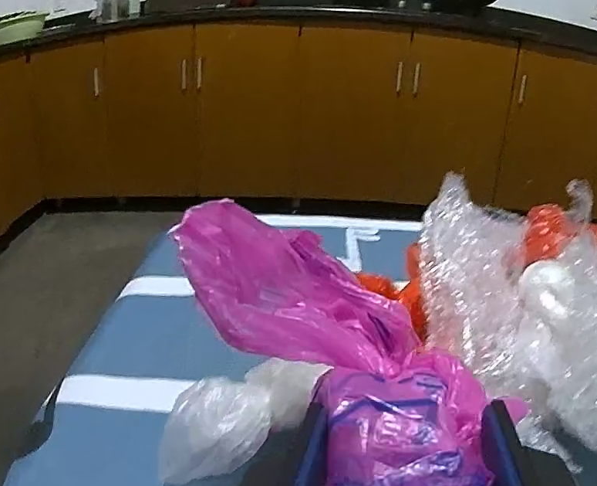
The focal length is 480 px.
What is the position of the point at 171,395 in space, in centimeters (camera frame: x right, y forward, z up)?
(-8.3, 28.0, -9.2)

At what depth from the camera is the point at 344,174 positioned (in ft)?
5.625

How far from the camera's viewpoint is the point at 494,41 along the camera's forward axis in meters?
1.433

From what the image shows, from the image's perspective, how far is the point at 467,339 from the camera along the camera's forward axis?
22.6 cm

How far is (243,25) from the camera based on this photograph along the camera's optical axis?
152.1 cm

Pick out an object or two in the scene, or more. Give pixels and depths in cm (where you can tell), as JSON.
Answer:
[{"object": "knotted pink bag", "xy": [404, 469], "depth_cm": 9.7}, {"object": "clear bag", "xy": [227, 423]}]

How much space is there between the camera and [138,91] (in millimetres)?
1648

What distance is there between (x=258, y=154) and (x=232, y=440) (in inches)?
61.42

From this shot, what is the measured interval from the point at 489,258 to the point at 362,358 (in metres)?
0.158

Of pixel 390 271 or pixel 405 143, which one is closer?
pixel 390 271

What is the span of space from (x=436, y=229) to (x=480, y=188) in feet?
5.011

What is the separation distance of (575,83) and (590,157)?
30.6cm

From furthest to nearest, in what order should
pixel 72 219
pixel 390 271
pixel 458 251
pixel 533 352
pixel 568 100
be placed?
pixel 72 219, pixel 568 100, pixel 390 271, pixel 458 251, pixel 533 352

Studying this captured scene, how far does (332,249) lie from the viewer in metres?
0.450

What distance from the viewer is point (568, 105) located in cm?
147.8

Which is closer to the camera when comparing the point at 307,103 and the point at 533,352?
the point at 533,352

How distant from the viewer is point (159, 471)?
227mm

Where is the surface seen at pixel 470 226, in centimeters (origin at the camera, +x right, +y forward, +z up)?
(10.3, 27.5, 1.1)
